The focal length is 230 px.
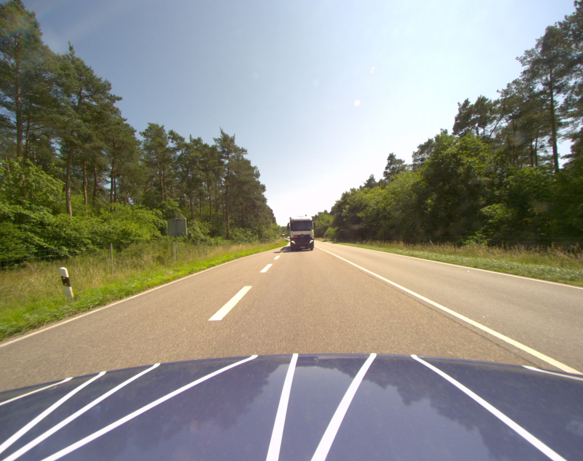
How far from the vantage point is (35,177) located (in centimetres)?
1710

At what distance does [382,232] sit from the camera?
32601 mm

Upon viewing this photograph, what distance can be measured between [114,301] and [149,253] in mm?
8702

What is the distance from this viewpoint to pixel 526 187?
19505 mm

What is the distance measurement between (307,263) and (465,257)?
862 cm

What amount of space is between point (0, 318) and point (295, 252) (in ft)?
61.6

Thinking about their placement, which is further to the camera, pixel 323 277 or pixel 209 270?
pixel 209 270

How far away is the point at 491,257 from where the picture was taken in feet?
37.9

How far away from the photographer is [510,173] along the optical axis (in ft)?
77.9

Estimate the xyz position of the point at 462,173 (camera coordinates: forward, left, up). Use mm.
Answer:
(22808, -17089, 5606)

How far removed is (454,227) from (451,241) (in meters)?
1.87

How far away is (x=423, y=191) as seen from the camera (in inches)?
1015

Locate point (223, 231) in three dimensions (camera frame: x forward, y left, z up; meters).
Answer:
(45.08, 13.16, -0.17)

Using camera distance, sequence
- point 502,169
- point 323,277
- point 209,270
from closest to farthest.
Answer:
1. point 323,277
2. point 209,270
3. point 502,169

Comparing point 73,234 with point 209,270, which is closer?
point 209,270

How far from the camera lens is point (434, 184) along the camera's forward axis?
26.3 metres

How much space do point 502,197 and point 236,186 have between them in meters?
37.9

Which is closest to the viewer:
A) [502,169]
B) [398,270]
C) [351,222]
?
[398,270]

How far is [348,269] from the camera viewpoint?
10567 millimetres

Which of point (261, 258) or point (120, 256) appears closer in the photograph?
point (120, 256)

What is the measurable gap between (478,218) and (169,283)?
25155 millimetres

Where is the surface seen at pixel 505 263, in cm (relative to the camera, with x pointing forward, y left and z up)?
(974, -931, -142)

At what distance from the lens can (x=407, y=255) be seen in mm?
14947
